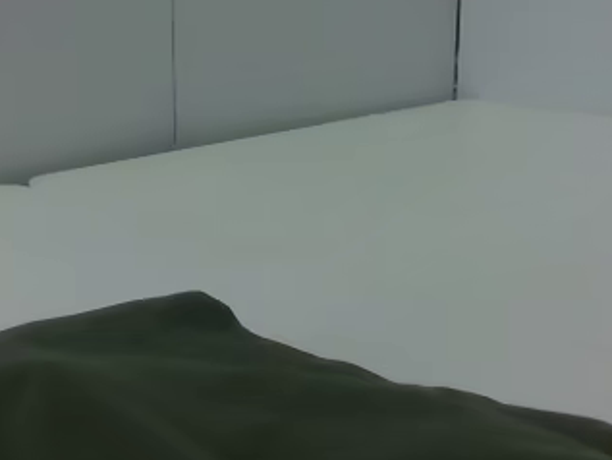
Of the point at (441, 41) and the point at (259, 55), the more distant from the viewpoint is the point at (441, 41).
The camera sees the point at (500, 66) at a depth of one thousand two hundred sixty-seven millimetres.
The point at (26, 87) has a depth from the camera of nine hundred forty millimetres.
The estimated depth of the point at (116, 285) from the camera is six hundred fifty-nine millimetres.
